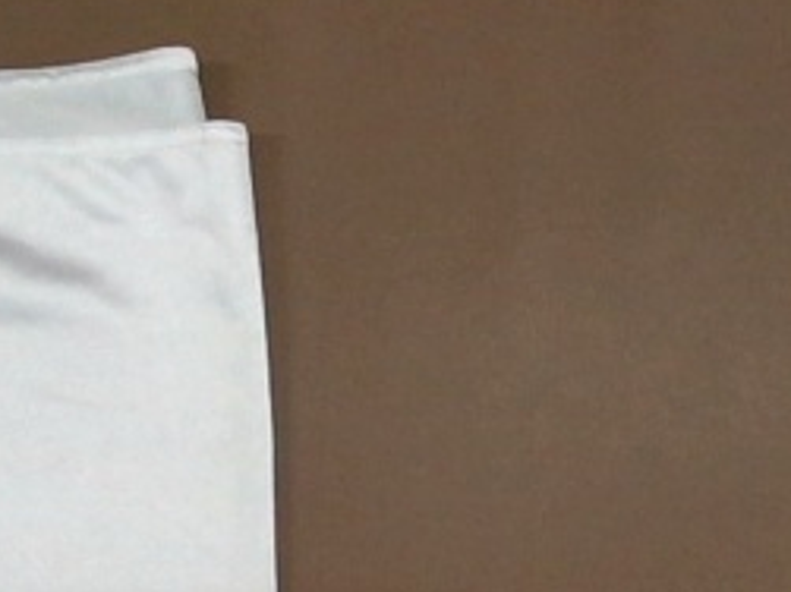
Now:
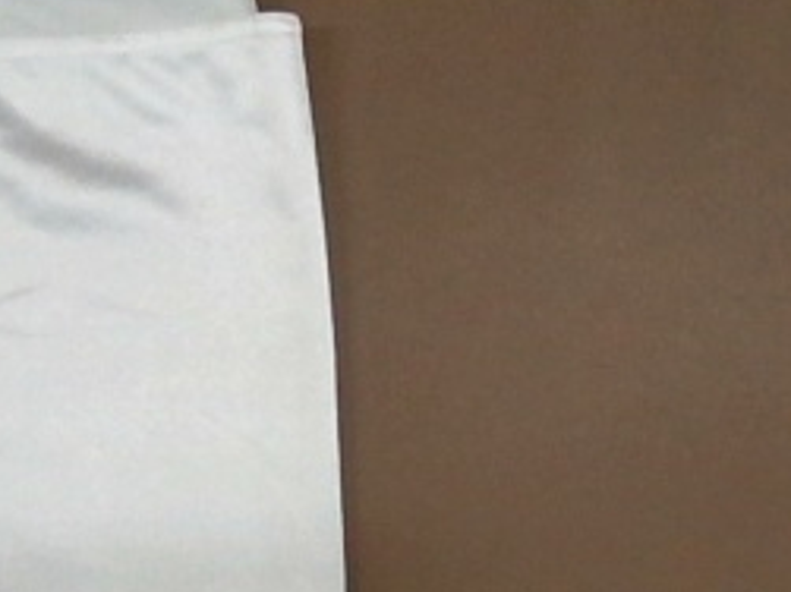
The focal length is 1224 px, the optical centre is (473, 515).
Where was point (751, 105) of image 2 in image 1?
[677, 217]
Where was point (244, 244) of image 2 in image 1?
[186, 339]
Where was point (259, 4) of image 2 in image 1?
[208, 113]
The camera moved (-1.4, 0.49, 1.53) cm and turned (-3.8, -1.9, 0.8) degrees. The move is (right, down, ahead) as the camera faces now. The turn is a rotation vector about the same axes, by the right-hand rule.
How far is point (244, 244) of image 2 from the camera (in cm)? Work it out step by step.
Same point in image 1: (186, 339)
Lens distortion: small
Without the rotation = (186, 339) rotated by (3.8, 1.9, -0.8) degrees = (222, 261)
Disparity in x = 222 - 244 = -22 px
Pixels from centre = 222 - 473 = -251 px
Depth = (focal length * move right - pixels from centre * move ahead) / disparity = (1224 * (-1.4) - (-251) * 1.53) / (-22) = (-1713.6 - (-384.03)) / (-22) = -1329.57 / (-22) = 60.4 cm
